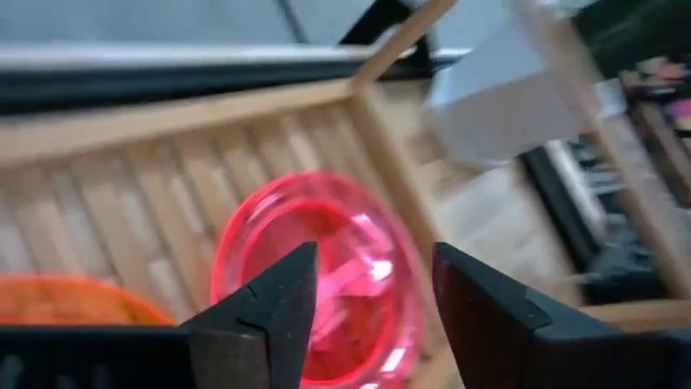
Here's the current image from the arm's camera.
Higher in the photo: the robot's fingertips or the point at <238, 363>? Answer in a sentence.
In the photo, the robot's fingertips appear higher than the point at <238, 363>.
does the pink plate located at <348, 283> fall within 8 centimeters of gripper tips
Nope.
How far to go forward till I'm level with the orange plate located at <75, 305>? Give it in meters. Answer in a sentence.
In the pointing direction, the distance still to close between the jaws and the orange plate located at <75, 305> is 0.032 meters.
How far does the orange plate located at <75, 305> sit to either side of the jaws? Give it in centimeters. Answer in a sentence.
Lining my fingers up with the orange plate located at <75, 305> takes a sideways move of 13.3 centimeters to the left.
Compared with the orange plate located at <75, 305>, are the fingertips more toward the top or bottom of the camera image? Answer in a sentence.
The fingertips are nearer the top of the camera image than the orange plate located at <75, 305>.
